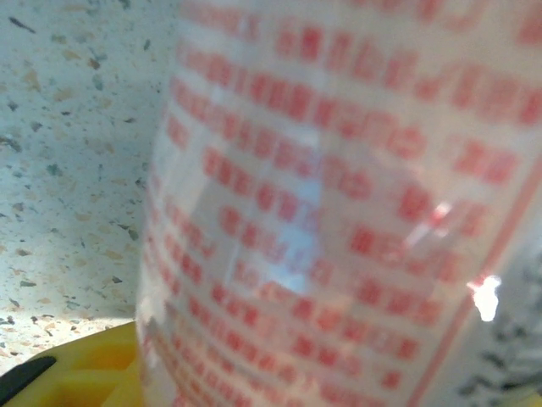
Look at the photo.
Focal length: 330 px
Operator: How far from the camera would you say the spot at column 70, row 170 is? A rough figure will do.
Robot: About 0.07m.
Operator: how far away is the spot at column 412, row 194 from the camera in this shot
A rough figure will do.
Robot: About 0.05m.
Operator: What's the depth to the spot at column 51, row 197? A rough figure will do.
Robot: About 0.07m.
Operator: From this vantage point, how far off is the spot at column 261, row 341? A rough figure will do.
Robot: About 0.05m.
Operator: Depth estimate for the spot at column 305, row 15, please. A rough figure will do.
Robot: About 0.05m.
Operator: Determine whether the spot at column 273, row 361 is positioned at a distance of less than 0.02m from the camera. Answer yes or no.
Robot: No.
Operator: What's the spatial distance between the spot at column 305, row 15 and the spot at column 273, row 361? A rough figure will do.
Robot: About 0.05m.
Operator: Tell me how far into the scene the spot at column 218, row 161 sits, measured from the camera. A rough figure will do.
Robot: About 0.05m.
